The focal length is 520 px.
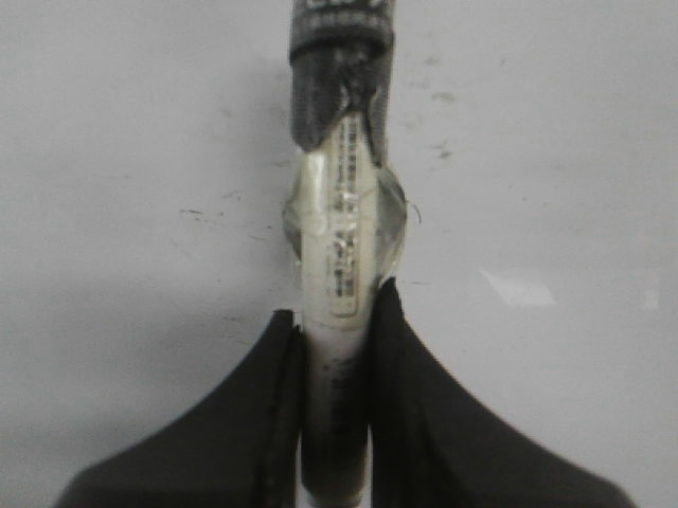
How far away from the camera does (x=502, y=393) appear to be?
0.660ft

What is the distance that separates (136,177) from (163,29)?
48mm

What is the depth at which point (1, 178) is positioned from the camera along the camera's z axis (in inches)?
6.72

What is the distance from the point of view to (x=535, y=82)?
5.69 inches

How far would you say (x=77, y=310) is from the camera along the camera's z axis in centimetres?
19.6

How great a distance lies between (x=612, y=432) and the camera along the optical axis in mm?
210

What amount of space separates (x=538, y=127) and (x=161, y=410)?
0.598 ft

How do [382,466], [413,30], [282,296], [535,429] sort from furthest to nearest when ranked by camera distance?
[535,429] → [282,296] → [413,30] → [382,466]

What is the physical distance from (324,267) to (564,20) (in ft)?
0.306

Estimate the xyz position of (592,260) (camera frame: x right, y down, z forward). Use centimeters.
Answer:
(8.2, 1.0, 17.0)

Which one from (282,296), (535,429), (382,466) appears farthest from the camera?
(535,429)

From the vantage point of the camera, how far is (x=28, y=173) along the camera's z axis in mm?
169

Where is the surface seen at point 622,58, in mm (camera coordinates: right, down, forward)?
(76, -46, 141)

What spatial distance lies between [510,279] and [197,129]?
0.113 metres

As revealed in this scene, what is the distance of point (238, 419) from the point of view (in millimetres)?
73

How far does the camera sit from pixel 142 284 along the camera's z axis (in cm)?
18.8

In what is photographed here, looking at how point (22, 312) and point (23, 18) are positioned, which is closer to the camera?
point (23, 18)

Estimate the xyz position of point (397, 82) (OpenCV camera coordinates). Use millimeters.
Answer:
(16, -42, 147)

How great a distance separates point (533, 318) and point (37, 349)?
0.624 ft

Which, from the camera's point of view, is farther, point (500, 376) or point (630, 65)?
point (500, 376)

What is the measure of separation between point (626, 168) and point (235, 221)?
0.122 meters

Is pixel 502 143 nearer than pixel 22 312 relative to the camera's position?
Yes

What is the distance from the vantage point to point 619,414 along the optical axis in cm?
20.5
